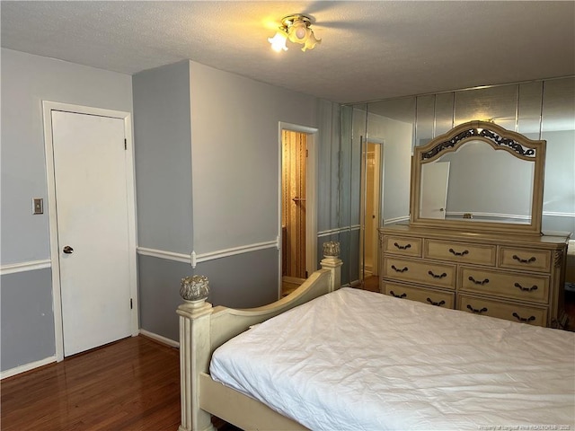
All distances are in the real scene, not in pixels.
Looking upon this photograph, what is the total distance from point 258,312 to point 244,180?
150 cm

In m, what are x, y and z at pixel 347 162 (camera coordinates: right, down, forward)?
(0.73, -0.64, 4.78)

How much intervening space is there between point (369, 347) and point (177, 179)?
201 cm

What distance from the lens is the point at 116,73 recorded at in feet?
10.8

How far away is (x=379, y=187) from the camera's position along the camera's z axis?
4785 mm

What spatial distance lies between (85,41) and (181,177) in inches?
43.1

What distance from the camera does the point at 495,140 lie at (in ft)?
11.6

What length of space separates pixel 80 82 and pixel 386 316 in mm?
2858

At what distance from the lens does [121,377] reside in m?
2.80

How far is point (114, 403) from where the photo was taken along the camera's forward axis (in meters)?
2.47

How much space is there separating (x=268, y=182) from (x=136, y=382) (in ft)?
6.42

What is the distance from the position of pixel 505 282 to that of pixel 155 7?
320 centimetres

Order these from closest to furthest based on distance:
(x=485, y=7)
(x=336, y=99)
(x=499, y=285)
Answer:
(x=485, y=7)
(x=499, y=285)
(x=336, y=99)

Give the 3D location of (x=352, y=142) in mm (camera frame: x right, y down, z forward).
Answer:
(791, -889, 4770)

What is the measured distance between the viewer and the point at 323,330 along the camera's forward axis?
2.04 m

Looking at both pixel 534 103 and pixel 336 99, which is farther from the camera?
pixel 336 99

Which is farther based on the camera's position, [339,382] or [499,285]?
[499,285]

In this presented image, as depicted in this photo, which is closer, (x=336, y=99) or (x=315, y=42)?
(x=315, y=42)

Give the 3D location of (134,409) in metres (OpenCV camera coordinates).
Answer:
(-0.94, 1.19, 2.40)

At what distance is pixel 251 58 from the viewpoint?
285 centimetres

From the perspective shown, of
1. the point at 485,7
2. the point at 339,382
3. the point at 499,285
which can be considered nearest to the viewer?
the point at 339,382

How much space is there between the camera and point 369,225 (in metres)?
5.33

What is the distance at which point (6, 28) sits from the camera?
2.32 metres
